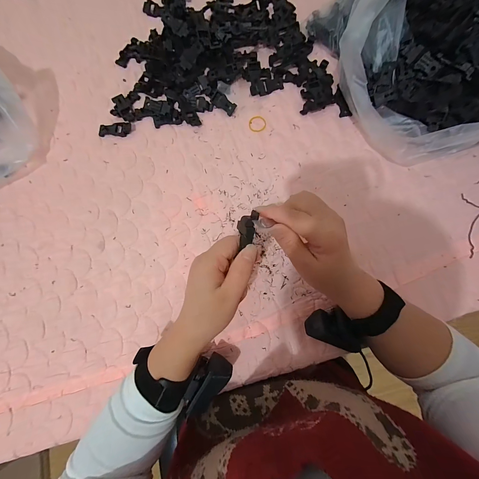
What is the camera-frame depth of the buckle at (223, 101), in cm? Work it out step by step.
Opposite edges: (212, 95), (234, 111)
Actual size across the line of sight ≈ 4.5 cm
Apparent size = sqrt((234 - 212)^2 + (111 - 95)^2) = 27 px
Focal length ≈ 230 px
Distance from the camera = focal length * actual size / apparent size = 230 * 4.5 / 27 = 38.3 cm
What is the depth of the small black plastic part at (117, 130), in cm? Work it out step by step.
Opposite edges: (99, 129), (132, 129)
Actual size across the line of sight ≈ 5.4 cm
Apparent size = 132 - 99 = 33 px
Distance from the camera = focal length * actual size / apparent size = 230 * 5.4 / 33 = 37.6 cm
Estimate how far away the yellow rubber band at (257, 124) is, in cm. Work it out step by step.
Opposite edges: (248, 124), (266, 124)
Actual size across the line of sight ≈ 2.9 cm
Apparent size = 266 - 248 = 18 px
Distance from the camera = focal length * actual size / apparent size = 230 * 2.9 / 18 = 37.1 cm
